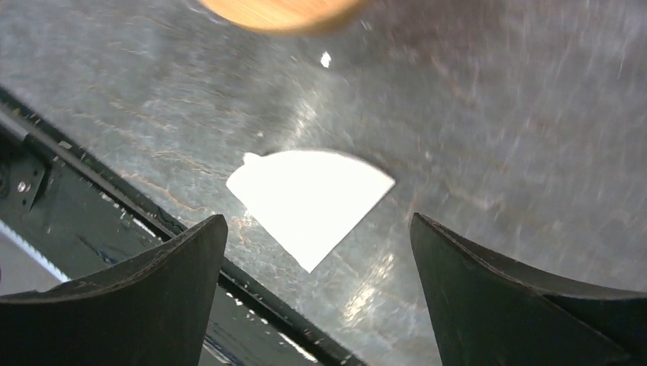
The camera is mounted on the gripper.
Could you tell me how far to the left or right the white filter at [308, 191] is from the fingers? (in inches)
Left 0.4 inches.

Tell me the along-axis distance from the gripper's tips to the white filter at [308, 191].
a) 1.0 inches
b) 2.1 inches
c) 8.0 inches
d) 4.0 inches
d)

